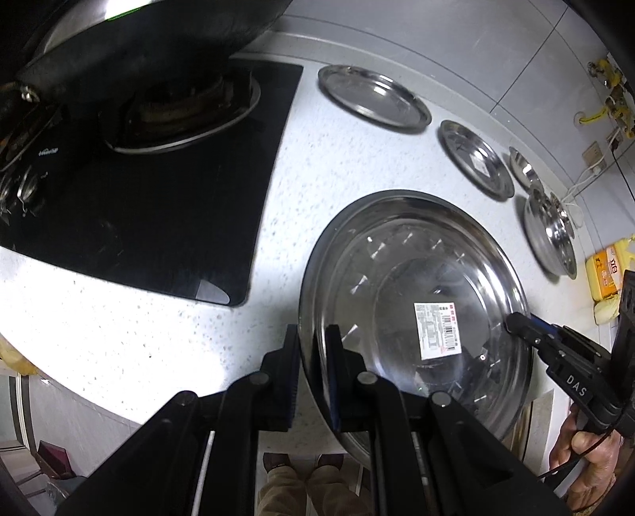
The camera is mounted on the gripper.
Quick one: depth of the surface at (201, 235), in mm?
Maybe 163 millimetres.

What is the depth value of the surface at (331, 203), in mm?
That's 202 millimetres.

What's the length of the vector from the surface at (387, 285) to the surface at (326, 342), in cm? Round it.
Just about 7 centimetres.

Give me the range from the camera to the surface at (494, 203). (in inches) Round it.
It's 11 inches away.

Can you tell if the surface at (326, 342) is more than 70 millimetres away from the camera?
yes

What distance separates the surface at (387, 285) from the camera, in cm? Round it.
It's roughly 16 centimetres from the lens.

